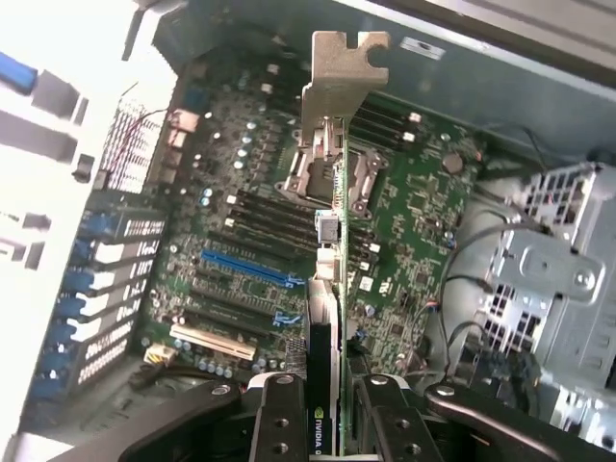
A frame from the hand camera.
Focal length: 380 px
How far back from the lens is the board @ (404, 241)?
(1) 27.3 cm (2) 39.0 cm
2
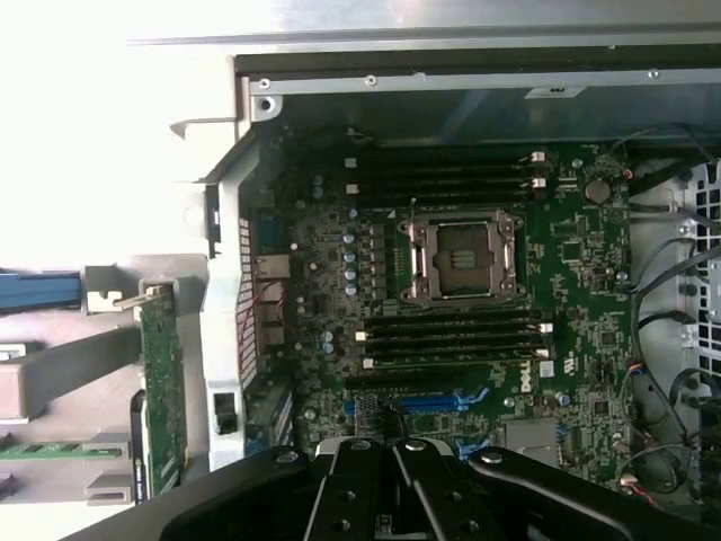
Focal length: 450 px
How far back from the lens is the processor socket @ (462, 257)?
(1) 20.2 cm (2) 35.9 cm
2
